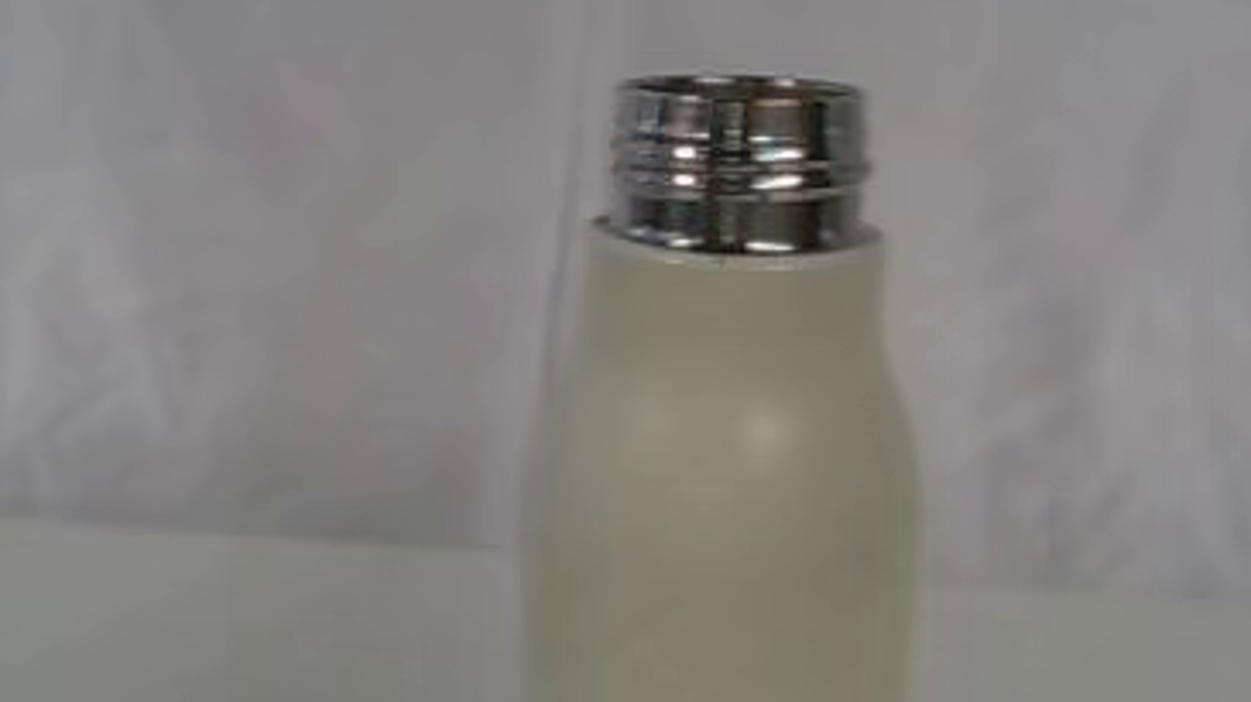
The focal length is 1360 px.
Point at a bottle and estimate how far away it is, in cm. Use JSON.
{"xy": [721, 487], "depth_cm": 19.4}
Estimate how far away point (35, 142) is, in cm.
61.3
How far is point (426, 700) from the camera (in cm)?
46.9
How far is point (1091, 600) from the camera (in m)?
0.558
